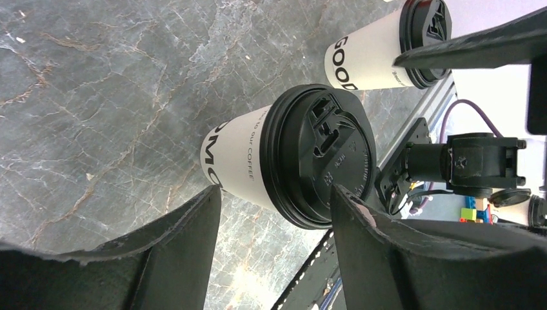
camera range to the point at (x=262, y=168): 15 cm
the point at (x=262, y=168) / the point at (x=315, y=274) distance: 24 cm
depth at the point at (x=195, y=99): 24 cm
